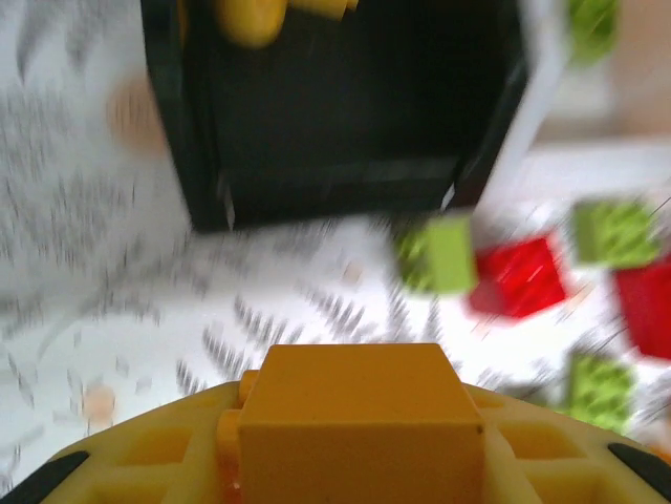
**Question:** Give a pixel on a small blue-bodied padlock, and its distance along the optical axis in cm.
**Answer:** I can't tell, because I don't see any small blue-bodied padlock.

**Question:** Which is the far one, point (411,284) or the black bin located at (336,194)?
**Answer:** Point (411,284)

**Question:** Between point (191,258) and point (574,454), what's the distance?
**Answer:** About 16.3 cm

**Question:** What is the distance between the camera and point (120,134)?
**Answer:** About 18.2 cm

